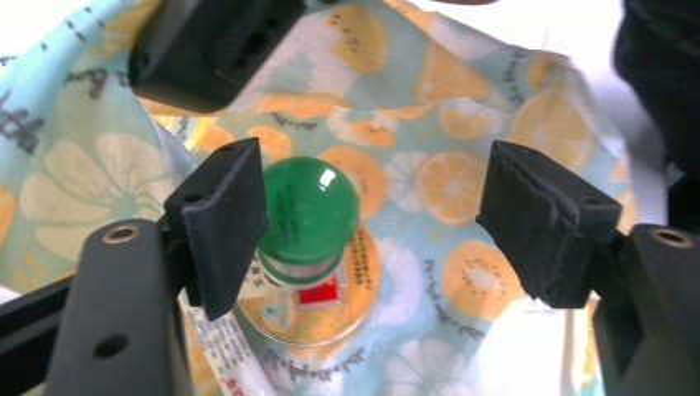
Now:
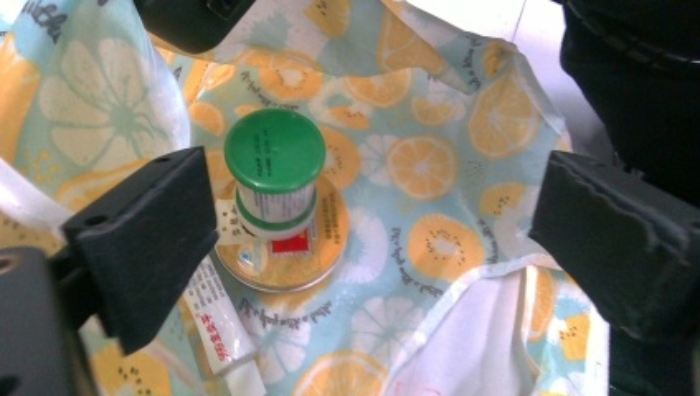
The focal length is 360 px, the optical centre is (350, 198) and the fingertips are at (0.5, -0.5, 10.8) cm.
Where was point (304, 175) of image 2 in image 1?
[336, 241]
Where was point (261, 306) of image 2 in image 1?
[289, 356]
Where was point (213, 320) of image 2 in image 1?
[239, 385]
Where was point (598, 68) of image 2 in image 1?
[663, 75]
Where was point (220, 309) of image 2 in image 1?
[246, 371]
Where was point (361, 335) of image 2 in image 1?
[398, 385]
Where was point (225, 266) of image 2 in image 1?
[249, 321]
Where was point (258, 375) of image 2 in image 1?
out of view
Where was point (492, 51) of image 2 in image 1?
[540, 65]
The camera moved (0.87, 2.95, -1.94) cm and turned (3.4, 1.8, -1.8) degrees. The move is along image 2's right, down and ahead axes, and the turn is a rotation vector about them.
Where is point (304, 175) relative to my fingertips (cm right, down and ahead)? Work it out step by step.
Same point in image 1: (336, 241)
Lens distortion: small
With the camera's turn undone = (336, 241) rotated by (-3.4, -1.8, 1.8) degrees = (323, 262)
Shift in y = 262 − 175 = 87 px
Pixels from centre = 262 − 198 = 64 px
Depth = (focal length × move down − pixels from centre × move ahead) / shift = (360 × 2.95 − 64 × (-1.94)) / 87 = (1062 − (-124.16)) / 87 = 1186.16 / 87 = 13.6 cm
Right of the camera = (x − centre x) × depth / focal length = (304 − 350) × 13.6 / 360 = -1.7 cm
Down from the camera = (y − centre y) × depth / focal length = (175 − 198) × 13.6 / 360 = -0.9 cm
Offset = (right, down, depth) − fingertips = (-1.7, -0.9, 13.6) − (0.5, -0.5, 10.8) = (-2.2, -0.4, 2.8) cm
Between the fingers? no
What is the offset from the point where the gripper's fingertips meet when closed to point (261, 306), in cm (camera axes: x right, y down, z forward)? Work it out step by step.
Same point in image 1: (289, 356)
Lens distortion: small
With the camera's turn undone = (289, 356) rotated by (-3.4, -1.8, 1.8) degrees = (270, 381)
Shift in y = 381 − 306 = 75 px
Pixels from centre = 381 − 198 = 183 px
Depth = (focal length × move down − pixels from centre × move ahead) / shift = (360 × 2.95 − 183 × (-1.94)) / 75 = (1062 − (-355.02)) / 75 = 1417.02 / 75 = 18.9 cm
Right of the camera = (x − centre x) × depth / focal length = (261 − 350) × 18.9 / 360 = -4.7 cm
Down from the camera = (y − centre y) × depth / focal length = (306 − 198) × 18.9 / 360 = 5.7 cm
Offset = (right, down, depth) − fingertips = (-4.7, 5.7, 18.9) − (0.5, -0.5, 10.8) = (-5.2, 6.2, 8.1) cm
Between the fingers? no
